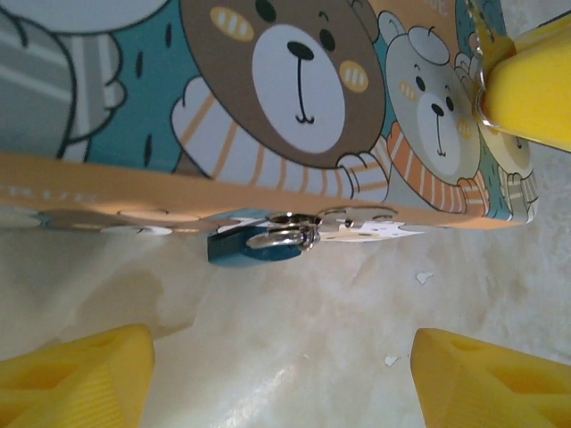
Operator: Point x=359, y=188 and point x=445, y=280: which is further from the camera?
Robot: point x=445, y=280
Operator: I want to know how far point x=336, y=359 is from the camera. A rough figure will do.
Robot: 15cm
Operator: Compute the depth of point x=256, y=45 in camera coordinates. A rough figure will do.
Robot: 6cm
